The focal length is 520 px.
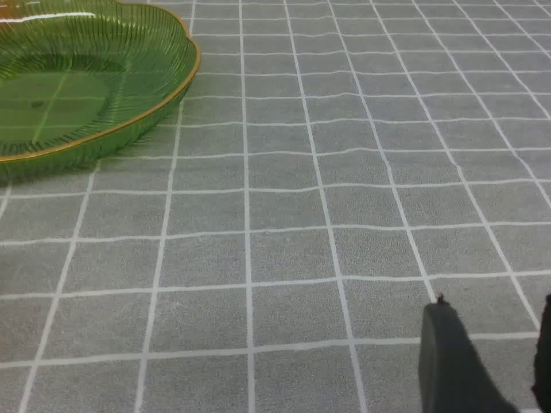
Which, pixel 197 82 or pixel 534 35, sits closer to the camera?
pixel 197 82

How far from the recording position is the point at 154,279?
292 millimetres

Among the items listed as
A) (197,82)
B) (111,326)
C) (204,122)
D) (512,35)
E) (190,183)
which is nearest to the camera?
(111,326)

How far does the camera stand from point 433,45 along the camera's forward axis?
52.9cm

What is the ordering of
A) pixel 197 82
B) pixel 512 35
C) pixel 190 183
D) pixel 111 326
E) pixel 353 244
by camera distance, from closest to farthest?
pixel 111 326
pixel 353 244
pixel 190 183
pixel 197 82
pixel 512 35

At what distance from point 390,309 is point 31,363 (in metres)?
0.180

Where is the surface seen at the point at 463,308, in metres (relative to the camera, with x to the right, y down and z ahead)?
(0.101, 0.055, 0.276)

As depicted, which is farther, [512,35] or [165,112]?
[512,35]

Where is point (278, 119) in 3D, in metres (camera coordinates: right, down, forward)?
(0.002, -0.070, 0.417)

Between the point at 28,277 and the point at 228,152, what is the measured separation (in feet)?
0.515

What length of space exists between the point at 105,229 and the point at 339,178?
6.14 inches

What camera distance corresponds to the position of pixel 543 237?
0.317 metres

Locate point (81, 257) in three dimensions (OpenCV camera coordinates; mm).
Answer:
(-111, 29, 303)

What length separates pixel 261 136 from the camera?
39.8cm

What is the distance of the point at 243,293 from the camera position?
0.929 ft

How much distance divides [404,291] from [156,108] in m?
0.200

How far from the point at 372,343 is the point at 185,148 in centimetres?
20.4

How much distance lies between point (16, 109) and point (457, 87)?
36.6 cm

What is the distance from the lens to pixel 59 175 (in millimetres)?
357

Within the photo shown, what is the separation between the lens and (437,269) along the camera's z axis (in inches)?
11.69

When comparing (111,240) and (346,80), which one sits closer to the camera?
(111,240)

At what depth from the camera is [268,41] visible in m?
0.532

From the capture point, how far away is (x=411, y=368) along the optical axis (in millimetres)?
249
